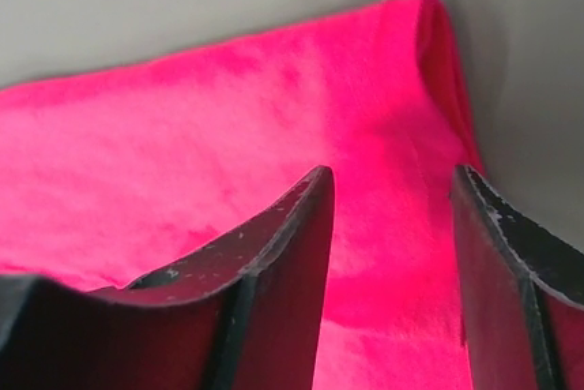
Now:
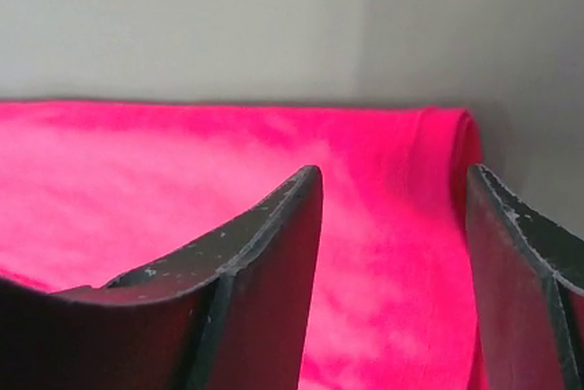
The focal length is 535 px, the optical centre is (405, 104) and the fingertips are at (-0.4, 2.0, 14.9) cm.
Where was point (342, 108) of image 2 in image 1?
[305, 21]
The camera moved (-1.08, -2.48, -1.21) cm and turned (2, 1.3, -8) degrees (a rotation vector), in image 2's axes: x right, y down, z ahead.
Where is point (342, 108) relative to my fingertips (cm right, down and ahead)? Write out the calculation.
Same point in image 1: (305, 21)
Lens distortion: small
Without the rotation = (305, 21) rotated by (-2, -1.3, 8) degrees = (304, 26)
Parallax in y = 26 - 108 = -82 px
Pixels from centre = 26 - 104 = -78 px
Depth = (focal length × move down - pixels from centre × move ahead) / parallax = (535 × (-2.48) - (-78) × (-1.21)) / (-82) = (-1326.8 - 94.38) / (-82) = -1421.18 / (-82) = 17.3 cm
Right of the camera = (x - centre x) × depth / focal length = (342 - 405) × 17.3 / 535 = -2.0 cm
Down from the camera = (y - centre y) × depth / focal length = (108 - 104) × 17.3 / 535 = 0.1 cm
From the fingertips = (right, down, depth) - fingertips = (-2.0, 0.1, 17.3) - (-0.4, 2.0, 14.9) = (-1.6, -1.9, 2.4) cm
Would closing now pinch that exact spot? no
